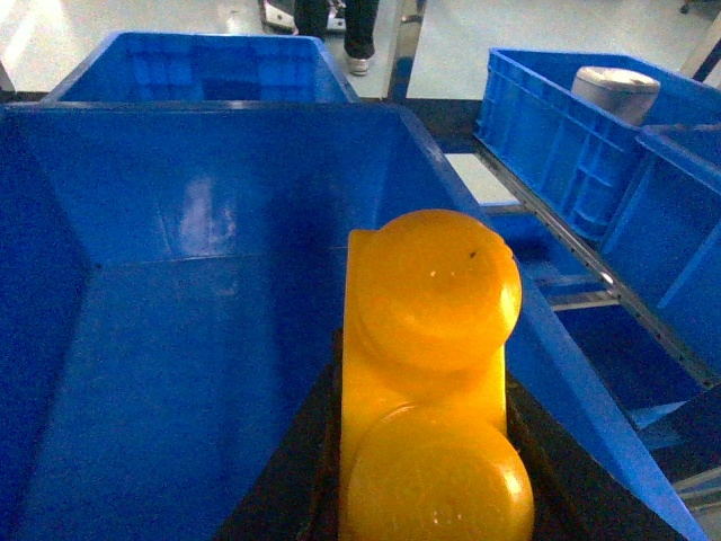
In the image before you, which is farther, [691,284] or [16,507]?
[691,284]

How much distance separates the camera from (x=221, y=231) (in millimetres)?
488

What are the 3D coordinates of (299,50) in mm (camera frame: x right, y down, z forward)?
(-131, -404, 792)

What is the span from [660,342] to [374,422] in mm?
589

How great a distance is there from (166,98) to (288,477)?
903 mm

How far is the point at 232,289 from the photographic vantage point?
47.5 cm

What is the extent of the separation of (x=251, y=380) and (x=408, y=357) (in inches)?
14.07

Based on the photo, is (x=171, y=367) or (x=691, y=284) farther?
(x=691, y=284)

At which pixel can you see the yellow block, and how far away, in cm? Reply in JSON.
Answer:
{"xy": [434, 384], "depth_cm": 7.6}

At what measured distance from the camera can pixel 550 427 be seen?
0.245 feet

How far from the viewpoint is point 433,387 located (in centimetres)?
7.6

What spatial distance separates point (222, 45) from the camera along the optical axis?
779 millimetres

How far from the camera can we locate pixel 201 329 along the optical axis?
1.426 ft

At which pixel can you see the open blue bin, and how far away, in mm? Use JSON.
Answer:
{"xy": [193, 283], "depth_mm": 475}

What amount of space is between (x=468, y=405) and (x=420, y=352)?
0.051 ft

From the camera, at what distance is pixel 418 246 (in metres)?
0.071

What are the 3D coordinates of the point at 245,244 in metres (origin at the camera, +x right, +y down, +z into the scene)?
(-0.142, -0.041, 0.502)

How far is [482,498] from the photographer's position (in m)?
0.062

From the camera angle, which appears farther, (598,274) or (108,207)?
(598,274)
